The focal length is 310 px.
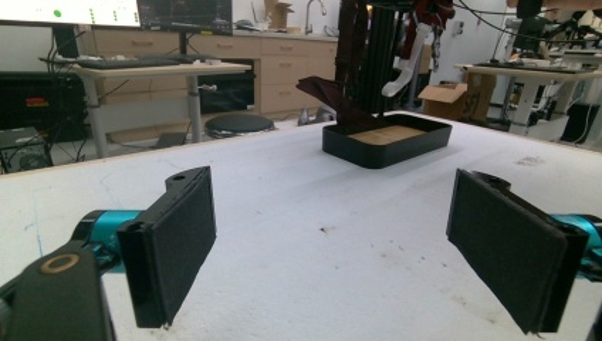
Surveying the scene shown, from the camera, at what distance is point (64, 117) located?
85.19 inches

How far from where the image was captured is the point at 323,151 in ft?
1.371

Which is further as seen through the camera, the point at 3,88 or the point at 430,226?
the point at 3,88

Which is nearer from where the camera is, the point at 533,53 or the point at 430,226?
the point at 430,226

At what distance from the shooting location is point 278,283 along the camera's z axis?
0.615 ft

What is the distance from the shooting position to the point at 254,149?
41.3 cm

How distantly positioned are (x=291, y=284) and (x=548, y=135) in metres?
2.680

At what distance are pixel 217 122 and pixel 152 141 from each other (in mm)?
1262

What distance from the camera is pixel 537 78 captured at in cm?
167.1

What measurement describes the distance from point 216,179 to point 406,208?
0.190 metres

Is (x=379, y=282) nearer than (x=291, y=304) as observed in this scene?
No

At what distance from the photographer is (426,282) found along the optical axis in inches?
7.67

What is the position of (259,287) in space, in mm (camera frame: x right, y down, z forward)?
(-25, 70, 183)

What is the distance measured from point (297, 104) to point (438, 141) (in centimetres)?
290.9

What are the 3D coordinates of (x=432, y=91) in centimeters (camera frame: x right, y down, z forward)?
(95.2, -57.3, 223.4)

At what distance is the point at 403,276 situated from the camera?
7.81 inches

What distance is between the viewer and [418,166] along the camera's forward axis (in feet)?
1.267
